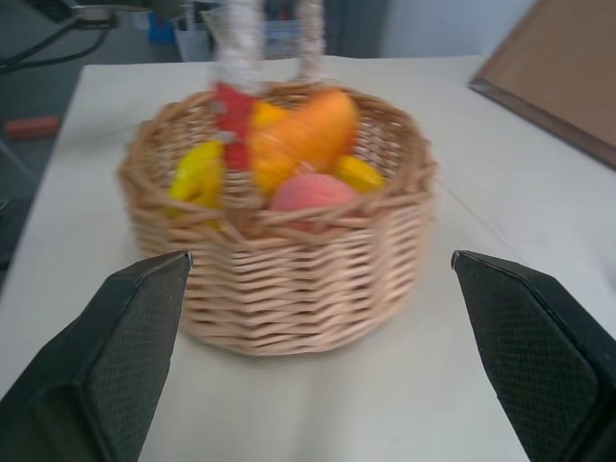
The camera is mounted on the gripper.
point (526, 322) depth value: 7.1 cm.
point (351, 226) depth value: 16.7 cm.
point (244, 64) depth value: 13.0 cm.
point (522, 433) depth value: 7.2 cm.
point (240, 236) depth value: 15.9 cm.
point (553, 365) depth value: 6.3 cm.
